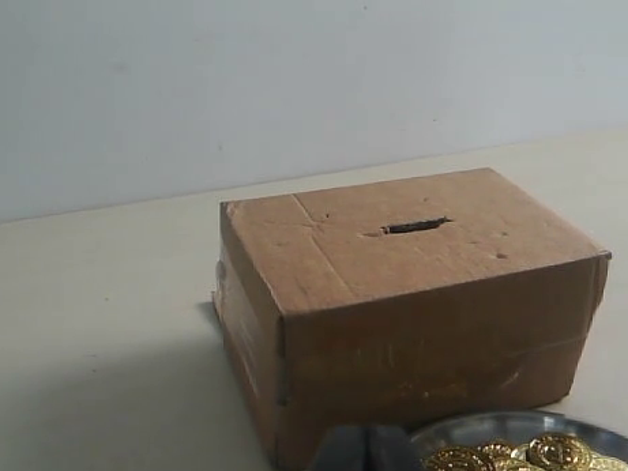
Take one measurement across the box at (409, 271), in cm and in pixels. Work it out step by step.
True span ≈ 15.5 cm
Edges: (387, 183), (446, 416)
Span in the image = √((446 - 387)² + (416 - 183)²) = 240 px
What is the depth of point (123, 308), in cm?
49.8
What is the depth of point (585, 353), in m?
0.472
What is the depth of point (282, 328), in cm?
31.2
